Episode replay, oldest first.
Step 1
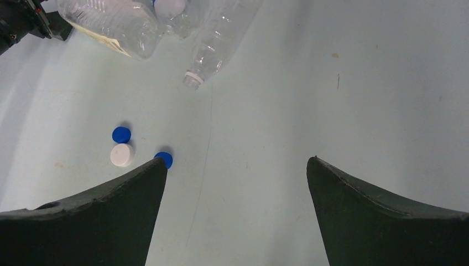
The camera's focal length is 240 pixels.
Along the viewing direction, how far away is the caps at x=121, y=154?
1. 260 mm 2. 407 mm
2. 407 mm
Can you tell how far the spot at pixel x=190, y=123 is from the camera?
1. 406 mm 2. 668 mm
1. 406 mm
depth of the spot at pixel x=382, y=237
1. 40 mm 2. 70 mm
2. 70 mm
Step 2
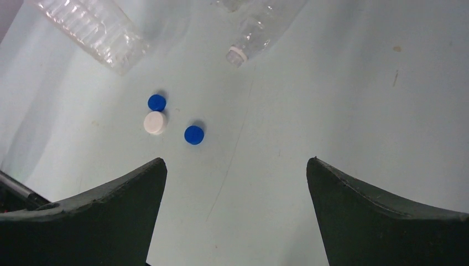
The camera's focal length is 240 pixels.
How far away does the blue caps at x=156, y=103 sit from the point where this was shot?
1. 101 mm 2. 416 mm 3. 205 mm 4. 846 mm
2. 416 mm
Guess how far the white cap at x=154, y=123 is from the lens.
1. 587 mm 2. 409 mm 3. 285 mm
2. 409 mm
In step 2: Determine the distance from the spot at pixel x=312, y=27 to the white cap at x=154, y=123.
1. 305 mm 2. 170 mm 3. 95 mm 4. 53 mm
1. 305 mm
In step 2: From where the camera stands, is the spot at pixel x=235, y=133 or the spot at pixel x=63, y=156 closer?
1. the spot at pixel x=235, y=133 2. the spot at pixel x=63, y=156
1. the spot at pixel x=235, y=133
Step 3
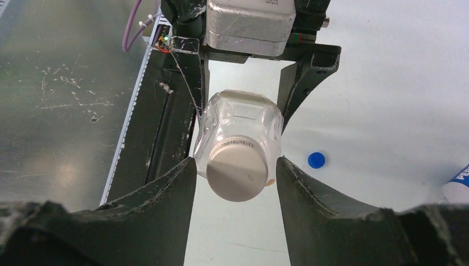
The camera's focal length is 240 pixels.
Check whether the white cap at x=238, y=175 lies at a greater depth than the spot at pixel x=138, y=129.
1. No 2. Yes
1. No
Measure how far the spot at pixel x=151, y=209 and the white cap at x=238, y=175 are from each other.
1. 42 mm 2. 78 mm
2. 78 mm
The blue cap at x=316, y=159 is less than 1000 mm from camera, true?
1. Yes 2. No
1. Yes
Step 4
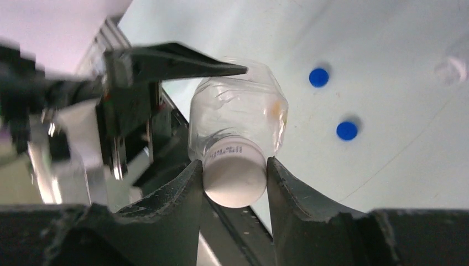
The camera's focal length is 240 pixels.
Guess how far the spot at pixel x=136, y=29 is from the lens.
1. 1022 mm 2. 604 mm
2. 604 mm
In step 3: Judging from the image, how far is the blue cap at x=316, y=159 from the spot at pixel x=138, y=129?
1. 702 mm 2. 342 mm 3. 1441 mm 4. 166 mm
2. 342 mm
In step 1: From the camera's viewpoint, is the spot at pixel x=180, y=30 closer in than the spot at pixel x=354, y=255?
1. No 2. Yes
1. No
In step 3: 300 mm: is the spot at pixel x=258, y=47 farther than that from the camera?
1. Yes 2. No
2. No
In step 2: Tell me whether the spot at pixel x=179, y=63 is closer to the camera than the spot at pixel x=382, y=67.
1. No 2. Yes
1. No
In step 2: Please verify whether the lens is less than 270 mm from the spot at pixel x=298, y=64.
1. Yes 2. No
2. No
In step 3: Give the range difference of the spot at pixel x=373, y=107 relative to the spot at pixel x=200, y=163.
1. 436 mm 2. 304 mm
2. 304 mm
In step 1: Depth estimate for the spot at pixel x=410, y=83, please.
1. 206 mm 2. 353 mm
2. 353 mm
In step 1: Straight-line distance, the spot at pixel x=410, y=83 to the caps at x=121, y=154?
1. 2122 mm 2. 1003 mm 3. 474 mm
3. 474 mm
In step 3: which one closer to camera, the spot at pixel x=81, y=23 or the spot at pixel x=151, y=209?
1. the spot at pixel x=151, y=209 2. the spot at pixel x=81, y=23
1. the spot at pixel x=151, y=209
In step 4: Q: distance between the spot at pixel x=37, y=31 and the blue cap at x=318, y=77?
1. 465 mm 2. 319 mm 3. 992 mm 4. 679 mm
4. 679 mm
